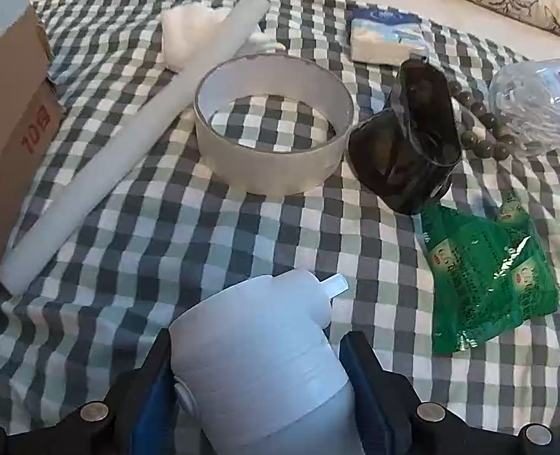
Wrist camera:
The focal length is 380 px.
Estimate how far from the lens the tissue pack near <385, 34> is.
Its depth is about 21.7 cm.
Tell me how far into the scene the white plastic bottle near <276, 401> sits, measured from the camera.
The white plastic bottle near <276, 401> sits about 8.5 cm away.
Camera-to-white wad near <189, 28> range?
Around 19.1 cm.
